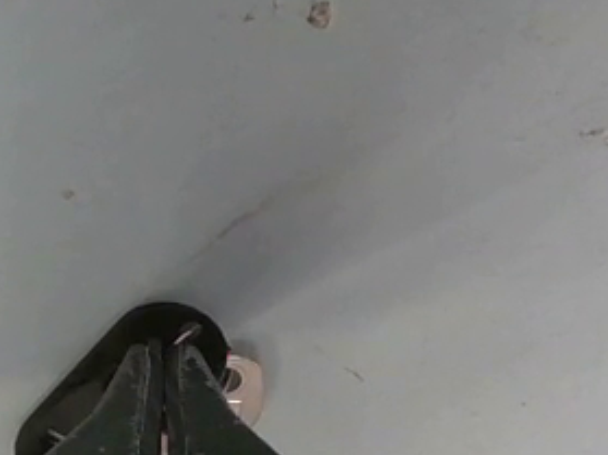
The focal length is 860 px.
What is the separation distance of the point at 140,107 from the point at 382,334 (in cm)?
6.8

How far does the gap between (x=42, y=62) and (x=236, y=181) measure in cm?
3.7

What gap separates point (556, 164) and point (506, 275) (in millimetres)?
24

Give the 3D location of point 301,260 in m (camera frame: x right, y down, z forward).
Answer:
(-0.001, 0.006, 0.152)

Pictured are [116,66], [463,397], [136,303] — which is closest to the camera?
[116,66]

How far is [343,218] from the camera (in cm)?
15.0

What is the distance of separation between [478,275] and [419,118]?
3.8 cm

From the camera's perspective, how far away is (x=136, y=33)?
12.1cm

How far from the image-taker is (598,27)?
0.478 feet

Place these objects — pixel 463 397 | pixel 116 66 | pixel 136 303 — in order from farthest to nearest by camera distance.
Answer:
pixel 463 397, pixel 136 303, pixel 116 66

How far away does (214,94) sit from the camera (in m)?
0.13

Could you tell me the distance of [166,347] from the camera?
5.57 inches

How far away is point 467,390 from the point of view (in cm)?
18.4

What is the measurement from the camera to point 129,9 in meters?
0.12

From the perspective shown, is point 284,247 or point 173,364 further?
point 284,247

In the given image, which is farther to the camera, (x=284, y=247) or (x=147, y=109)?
(x=284, y=247)

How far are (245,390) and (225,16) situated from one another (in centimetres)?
7.2

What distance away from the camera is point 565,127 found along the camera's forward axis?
0.15m

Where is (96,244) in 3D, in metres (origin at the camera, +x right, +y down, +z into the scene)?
(-0.034, 0.003, 0.137)

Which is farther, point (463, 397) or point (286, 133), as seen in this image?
point (463, 397)

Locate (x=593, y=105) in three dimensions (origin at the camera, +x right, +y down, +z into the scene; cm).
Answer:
(4.8, -2.1, 15.4)

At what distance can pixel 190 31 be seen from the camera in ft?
0.41
